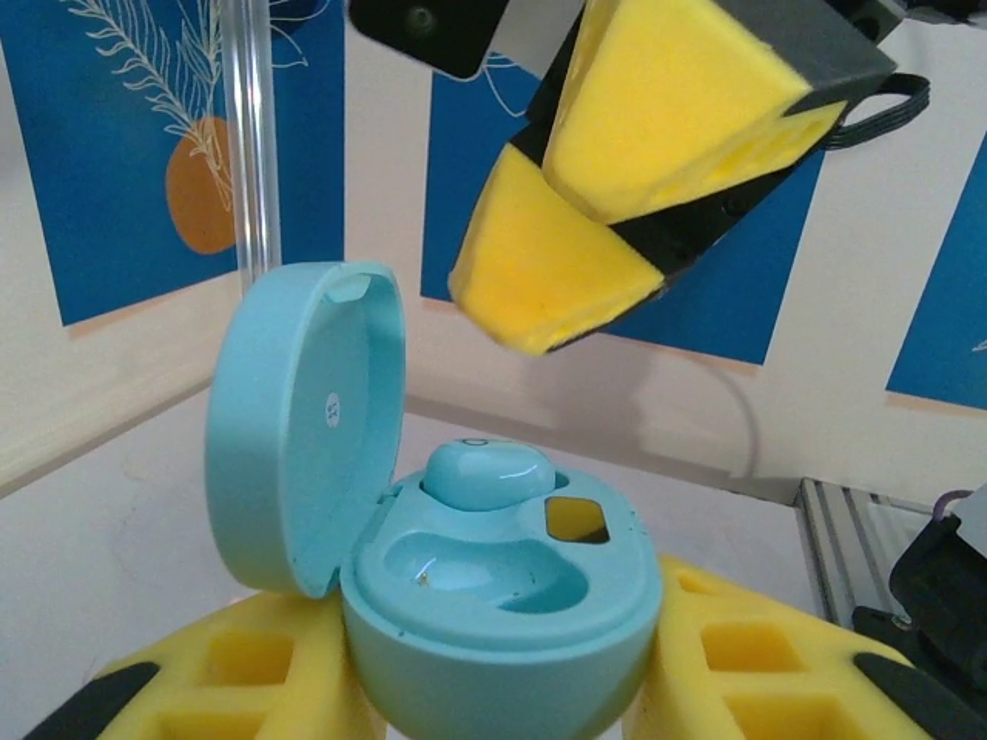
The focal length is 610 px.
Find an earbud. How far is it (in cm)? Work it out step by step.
Pixel: (471, 474)
Edge pixels: (424, 475), (554, 475)
Apparent size = 554 - 424 = 130 px
Actual size ≈ 2.0 cm
Depth = focal length * actual size / apparent size = 610 * 2.0 / 130 = 9.4 cm
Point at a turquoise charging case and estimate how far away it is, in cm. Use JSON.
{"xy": [495, 574], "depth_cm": 7.7}
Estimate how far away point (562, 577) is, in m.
0.07
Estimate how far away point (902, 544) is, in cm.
60.1
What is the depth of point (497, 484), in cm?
9.0
